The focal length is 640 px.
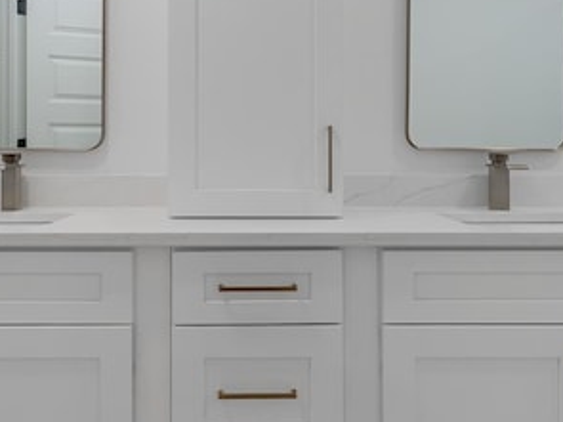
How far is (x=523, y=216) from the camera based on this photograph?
1.83 m

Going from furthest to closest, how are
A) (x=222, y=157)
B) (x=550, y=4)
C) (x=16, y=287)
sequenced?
1. (x=550, y=4)
2. (x=222, y=157)
3. (x=16, y=287)

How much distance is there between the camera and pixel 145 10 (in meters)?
1.90

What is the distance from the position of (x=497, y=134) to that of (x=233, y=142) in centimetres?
83

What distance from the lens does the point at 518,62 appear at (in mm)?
1921

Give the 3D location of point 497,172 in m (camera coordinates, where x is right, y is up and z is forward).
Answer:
(0.62, 0.11, 1.88)

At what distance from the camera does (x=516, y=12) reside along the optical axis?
6.27 feet

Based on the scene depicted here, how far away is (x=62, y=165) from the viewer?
6.30ft

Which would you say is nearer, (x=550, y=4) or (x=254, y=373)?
(x=254, y=373)

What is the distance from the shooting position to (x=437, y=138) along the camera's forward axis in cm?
193

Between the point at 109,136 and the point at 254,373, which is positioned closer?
the point at 254,373

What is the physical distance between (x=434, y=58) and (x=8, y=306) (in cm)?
134

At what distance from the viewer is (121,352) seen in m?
1.36

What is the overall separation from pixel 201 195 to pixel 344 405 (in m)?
0.59

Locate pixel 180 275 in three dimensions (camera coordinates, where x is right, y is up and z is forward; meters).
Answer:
(-0.22, -0.14, 1.38)

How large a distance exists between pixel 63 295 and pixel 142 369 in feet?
0.75

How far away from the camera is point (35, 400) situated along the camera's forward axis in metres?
1.36

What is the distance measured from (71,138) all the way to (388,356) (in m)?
1.12

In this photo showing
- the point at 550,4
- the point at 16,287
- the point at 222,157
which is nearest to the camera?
the point at 16,287

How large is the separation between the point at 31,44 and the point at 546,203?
1.61 m

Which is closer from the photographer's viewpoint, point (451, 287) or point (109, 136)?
point (451, 287)

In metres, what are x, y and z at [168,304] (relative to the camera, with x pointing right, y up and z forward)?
(-0.24, -0.20, 1.38)

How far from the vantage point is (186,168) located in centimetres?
159
